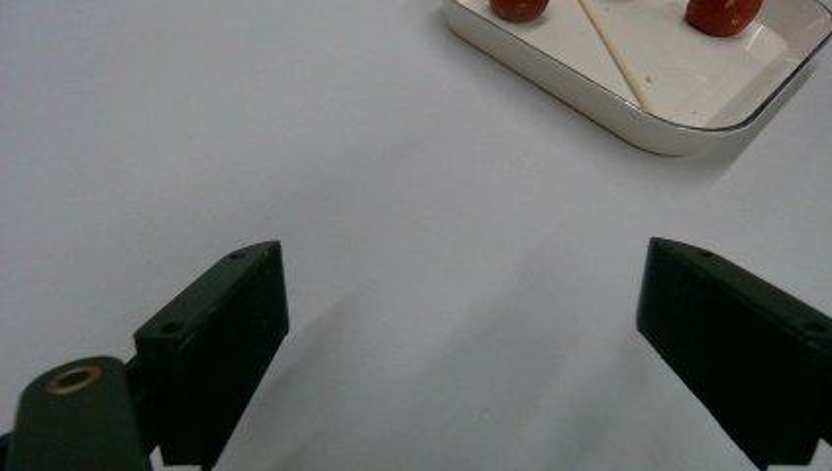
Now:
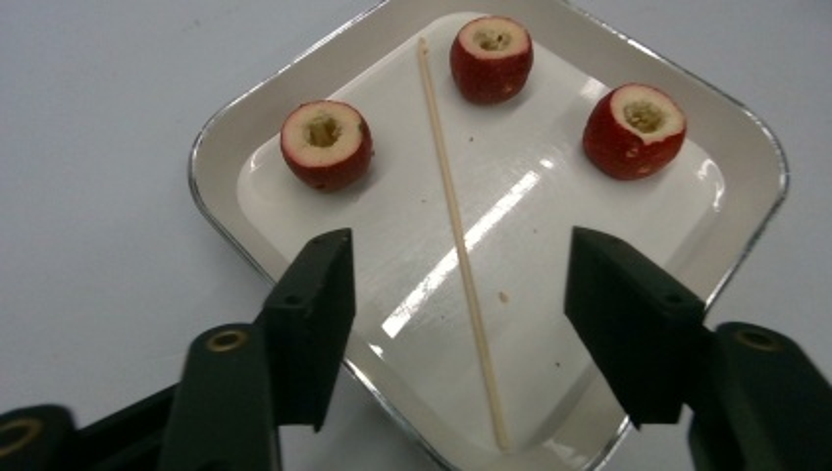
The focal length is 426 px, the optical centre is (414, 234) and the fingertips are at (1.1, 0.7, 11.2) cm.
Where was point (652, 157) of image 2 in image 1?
[743, 7]
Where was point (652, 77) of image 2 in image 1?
out of view
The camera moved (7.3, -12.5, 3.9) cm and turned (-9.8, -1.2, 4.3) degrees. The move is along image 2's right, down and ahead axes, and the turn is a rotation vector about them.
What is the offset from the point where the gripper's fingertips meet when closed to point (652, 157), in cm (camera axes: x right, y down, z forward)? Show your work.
In image 1: (743, 7)
Lens distortion: small
With the camera's turn undone = (743, 7) rotated by (9.8, 1.2, -4.3) degrees = (776, -132)
Parallax in y = -132 − 157 = -289 px
Pixels from centre = -132 − 234 = -366 px
Depth = (focal length × move down − pixels from centre × move ahead) / parallax = (426 × (-12.5) − (-366) × 3.9) / (-289) = (-5325 − (-1427.4)) / (-289) = -3897.6 / (-289) = 13.5 cm
Right of the camera = (x − centre x) × depth / focal length = (652 − 414) × 13.5 / 426 = 7.5 cm
Down from the camera = (y − centre y) × depth / focal length = (157 − 234) × 13.5 / 426 = -2.4 cm
Offset = (right, down, depth) − fingertips = (7.5, -2.4, 13.5) − (1.1, 0.7, 11.2) = (6.4, -3.1, 2.3) cm
Between the fingers? no
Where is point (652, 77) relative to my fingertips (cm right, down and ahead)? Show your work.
In image 1: out of view, so can't triangulate
Estimated depth ≈ 15.4 cm
Right of the camera = (x − centre x) × depth / focal length = (652 − 414) × 15.4 / 426 = 8.6 cm
Down from the camera = (y − centre y) × depth / focal length = (77 − 234) × 15.4 / 426 = -5.7 cm
Offset = (right, down, depth) − fingertips = (8.6, -5.7, 15.4) − (1.1, 0.7, 11.2) = (7.5, -6.4, 4.2) cm
Between the fingers? no
